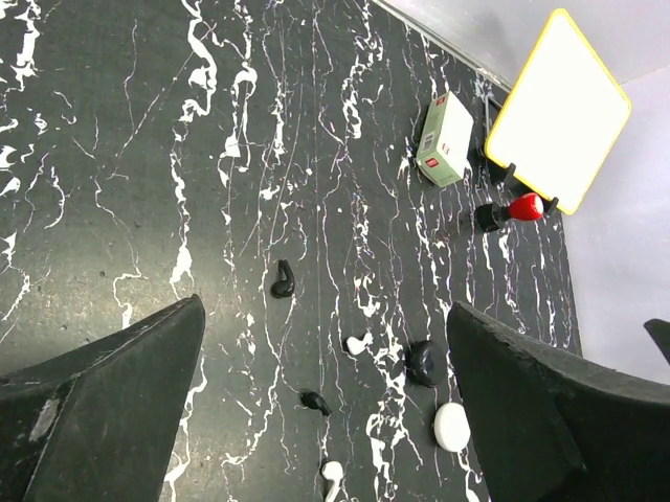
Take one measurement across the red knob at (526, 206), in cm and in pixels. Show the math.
True size ≈ 4.0 cm
Opposite edges: (509, 206), (542, 206)
Size in the image = 542 − 509 = 33 px
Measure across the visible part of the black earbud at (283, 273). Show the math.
True size ≈ 3.2 cm
Opposite edges: (283, 259), (283, 297)
Size in the image = 297 − 259 = 38 px
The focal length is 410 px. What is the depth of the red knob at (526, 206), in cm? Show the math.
Depth = focal length × true size ÷ size in the image = 410 × 4.0 ÷ 33 = 49.7 cm
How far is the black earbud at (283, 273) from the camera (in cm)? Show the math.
Depth = focal length × true size ÷ size in the image = 410 × 3.2 ÷ 38 = 34.5 cm
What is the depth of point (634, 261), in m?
0.706
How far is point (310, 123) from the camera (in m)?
0.405
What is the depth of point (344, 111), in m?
0.441
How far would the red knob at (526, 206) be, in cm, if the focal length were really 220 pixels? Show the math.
Depth = focal length × true size ÷ size in the image = 220 × 4.0 ÷ 33 = 26.7 cm
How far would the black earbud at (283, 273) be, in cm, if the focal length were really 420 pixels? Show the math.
Depth = focal length × true size ÷ size in the image = 420 × 3.2 ÷ 38 = 35.4 cm
